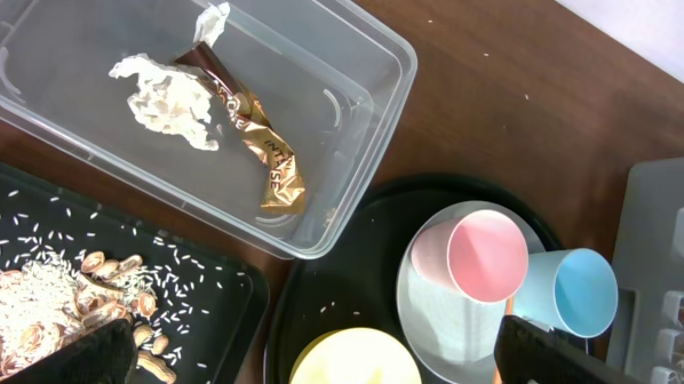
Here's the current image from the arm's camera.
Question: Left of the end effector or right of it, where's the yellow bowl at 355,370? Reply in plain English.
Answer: The yellow bowl at 355,370 lies to the gripper's right.

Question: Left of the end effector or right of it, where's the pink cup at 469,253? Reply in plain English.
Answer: The pink cup at 469,253 lies to the gripper's right.

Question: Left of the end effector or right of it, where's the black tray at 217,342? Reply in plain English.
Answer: The black tray at 217,342 lies to the gripper's left.

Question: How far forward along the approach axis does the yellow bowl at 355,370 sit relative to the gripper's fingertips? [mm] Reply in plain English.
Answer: Along where the gripper points, the separation between its tips and the yellow bowl at 355,370 is 176 mm.

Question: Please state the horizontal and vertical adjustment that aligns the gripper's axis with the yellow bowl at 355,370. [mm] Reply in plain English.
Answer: To center the yellow bowl at 355,370 on the tool axis, the gripper moves 35 mm to the right and 222 mm down.

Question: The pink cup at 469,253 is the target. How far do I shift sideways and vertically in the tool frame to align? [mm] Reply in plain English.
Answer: In the gripper's own frame, pointing the fingers straight at the pink cup at 469,253 calls for a shift of 131 mm to the right and 106 mm down.

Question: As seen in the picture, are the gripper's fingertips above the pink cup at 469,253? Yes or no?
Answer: No.

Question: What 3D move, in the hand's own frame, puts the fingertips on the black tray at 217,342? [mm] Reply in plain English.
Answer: In the end effector's own frame, reaching the black tray at 217,342 takes a move of 88 mm to the left, 179 mm down and 169 mm forward.

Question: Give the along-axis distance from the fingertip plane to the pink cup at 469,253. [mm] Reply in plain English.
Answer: The axial distance from the jaws to the pink cup at 469,253 is 201 mm.

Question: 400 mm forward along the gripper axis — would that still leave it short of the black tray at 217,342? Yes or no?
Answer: no

